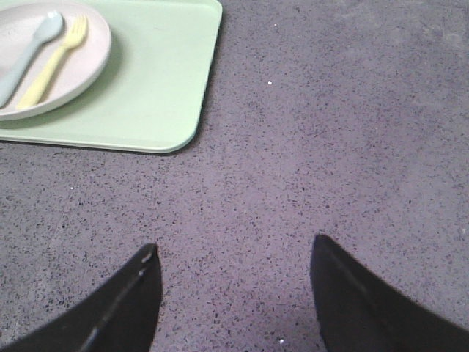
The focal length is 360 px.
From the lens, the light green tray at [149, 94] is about 0.404m away.
